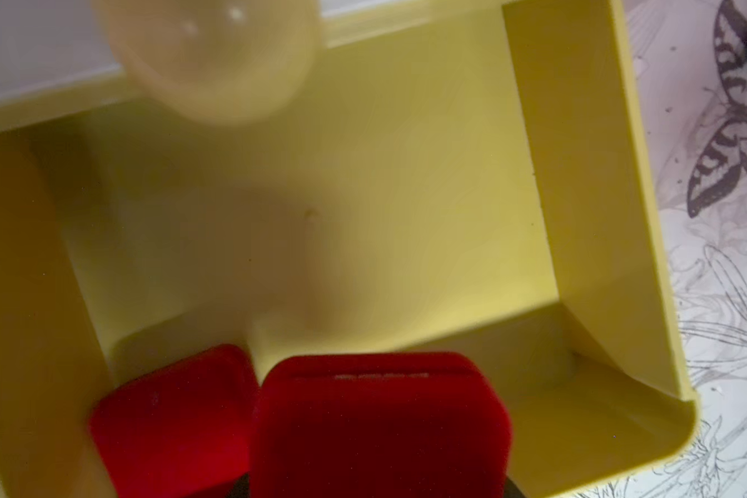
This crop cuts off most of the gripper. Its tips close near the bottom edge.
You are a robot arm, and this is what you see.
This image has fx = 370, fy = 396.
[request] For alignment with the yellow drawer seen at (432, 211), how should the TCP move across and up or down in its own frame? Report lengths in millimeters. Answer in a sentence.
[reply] The alignment correction needed for the yellow drawer seen at (432, 211) in the gripper's own frame is 23 millimeters to the right and 42 millimeters up.
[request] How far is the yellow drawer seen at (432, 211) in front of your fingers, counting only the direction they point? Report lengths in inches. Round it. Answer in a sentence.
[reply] For the fingertips to be even with the yellow drawer seen at (432, 211), the arm must advance 4 inches.
